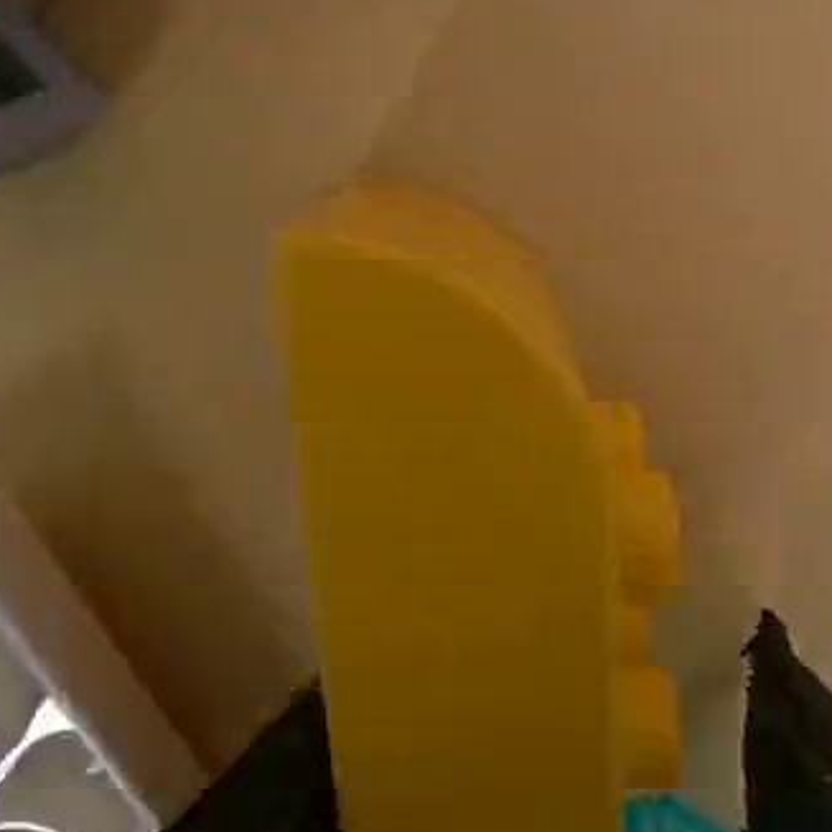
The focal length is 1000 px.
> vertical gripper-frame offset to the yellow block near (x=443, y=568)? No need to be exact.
3 cm up
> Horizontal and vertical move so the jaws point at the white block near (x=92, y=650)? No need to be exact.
4 cm left / 1 cm up
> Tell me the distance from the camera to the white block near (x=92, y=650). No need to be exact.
9 cm
